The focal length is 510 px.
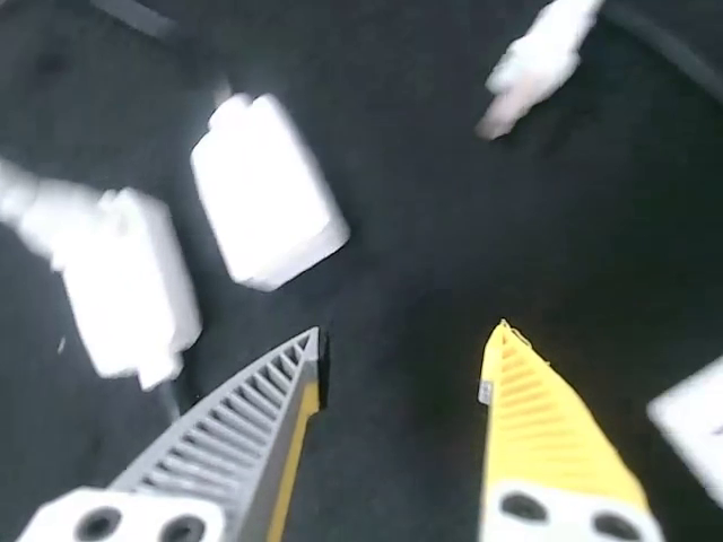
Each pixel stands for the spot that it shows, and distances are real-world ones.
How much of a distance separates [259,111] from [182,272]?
5.6 centimetres

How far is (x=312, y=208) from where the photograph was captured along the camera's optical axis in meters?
0.140

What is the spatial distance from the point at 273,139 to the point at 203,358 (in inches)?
2.86

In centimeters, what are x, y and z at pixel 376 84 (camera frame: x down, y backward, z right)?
(-5.7, -16.3, 0.9)

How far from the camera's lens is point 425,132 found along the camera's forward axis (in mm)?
157

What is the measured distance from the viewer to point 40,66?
20.0 centimetres

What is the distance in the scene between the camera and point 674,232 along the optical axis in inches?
5.39

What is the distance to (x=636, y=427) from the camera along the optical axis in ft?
0.435

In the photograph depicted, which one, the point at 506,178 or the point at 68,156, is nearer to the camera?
the point at 506,178

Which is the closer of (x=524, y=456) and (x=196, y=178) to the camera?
(x=524, y=456)

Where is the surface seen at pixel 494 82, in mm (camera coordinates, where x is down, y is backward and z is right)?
(-54, -154, 43)

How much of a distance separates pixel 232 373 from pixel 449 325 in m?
0.069

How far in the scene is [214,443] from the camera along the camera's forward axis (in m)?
0.088

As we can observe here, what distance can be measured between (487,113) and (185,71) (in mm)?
106

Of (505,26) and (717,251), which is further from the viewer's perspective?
(505,26)

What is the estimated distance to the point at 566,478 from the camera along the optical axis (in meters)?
0.080

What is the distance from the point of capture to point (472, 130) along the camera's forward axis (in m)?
0.154

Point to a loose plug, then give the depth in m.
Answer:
(531, 62), 0.137 m
